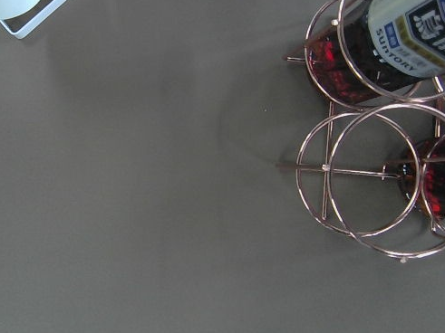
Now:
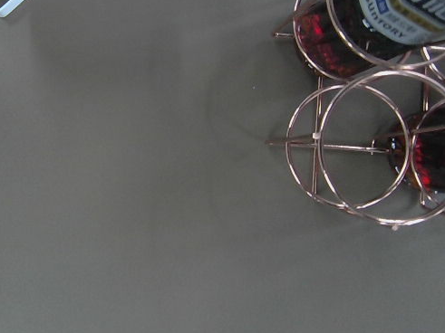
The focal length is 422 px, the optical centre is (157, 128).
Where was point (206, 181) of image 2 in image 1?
[215, 203]
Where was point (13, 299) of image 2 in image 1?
[24, 314]
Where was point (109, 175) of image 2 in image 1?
[120, 194]
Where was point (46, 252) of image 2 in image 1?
[57, 268]
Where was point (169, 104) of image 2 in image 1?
[181, 126]
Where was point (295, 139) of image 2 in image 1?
[306, 165]
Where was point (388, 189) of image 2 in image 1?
[399, 216]
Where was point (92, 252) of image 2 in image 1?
[102, 271]
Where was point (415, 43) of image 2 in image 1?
[425, 76]
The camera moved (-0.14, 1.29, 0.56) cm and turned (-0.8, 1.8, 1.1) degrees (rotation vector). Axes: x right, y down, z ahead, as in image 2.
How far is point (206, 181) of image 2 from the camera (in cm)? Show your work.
Same point in image 1: (215, 203)
Lens distortion: small
With the camera's turn undone = (215, 203) rotated by (0.8, -1.8, -1.1) degrees = (203, 196)
Disparity in y = 196 - 181 = 15 px
Pixels from centre = 196 - 128 = 68 px
Depth = (focal length * move down - pixels from centre * move ahead) / disparity = (422 * 1.29 - 68 * 0.56) / 15 = (544.38 - 38.08) / 15 = 506.3 / 15 = 33.8 cm
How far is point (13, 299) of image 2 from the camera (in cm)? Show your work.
Same point in image 1: (24, 314)
Lens distortion: small
With the camera's turn undone = (24, 314) rotated by (0.8, -1.8, -1.1) degrees = (14, 312)
Disparity in y = 312 - 299 = 13 px
Pixels from centre = 312 - 128 = 184 px
Depth = (focal length * move down - pixels from centre * move ahead) / disparity = (422 * 1.29 - 184 * 0.56) / 13 = (544.38 - 103.04) / 13 = 441.34 / 13 = 33.9 cm
